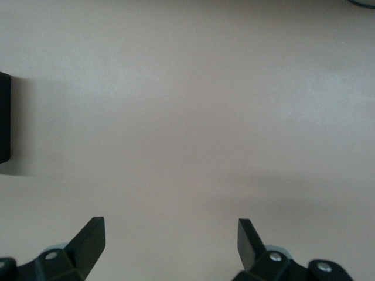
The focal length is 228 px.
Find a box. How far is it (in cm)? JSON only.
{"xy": [5, 117], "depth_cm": 55.7}
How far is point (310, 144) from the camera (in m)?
0.586
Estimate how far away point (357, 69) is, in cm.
56.5
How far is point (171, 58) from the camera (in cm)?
56.4
